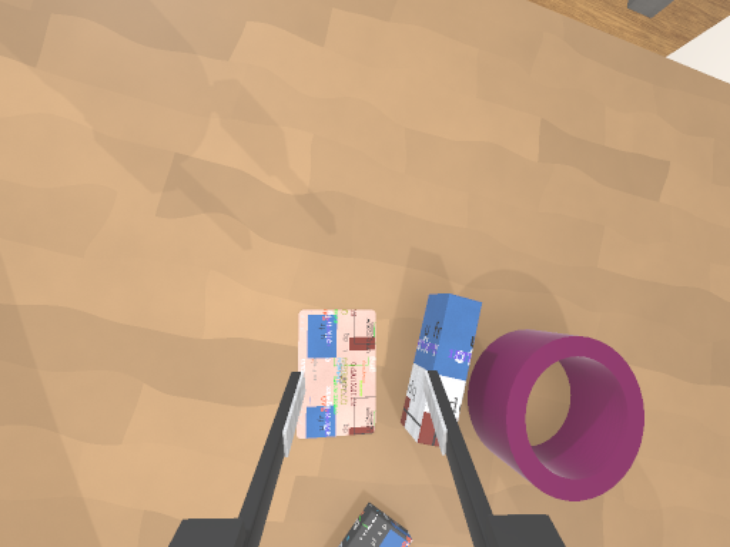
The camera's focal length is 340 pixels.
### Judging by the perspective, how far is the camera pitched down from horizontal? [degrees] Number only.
78

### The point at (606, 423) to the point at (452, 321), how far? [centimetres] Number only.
14

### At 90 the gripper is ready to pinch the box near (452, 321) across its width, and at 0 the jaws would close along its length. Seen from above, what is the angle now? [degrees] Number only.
75

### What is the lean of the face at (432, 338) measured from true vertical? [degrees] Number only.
1

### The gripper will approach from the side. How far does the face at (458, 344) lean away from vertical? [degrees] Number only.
90

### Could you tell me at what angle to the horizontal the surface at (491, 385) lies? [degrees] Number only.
90

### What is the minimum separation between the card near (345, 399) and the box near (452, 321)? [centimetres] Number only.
2

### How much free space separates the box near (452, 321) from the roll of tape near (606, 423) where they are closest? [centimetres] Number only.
2

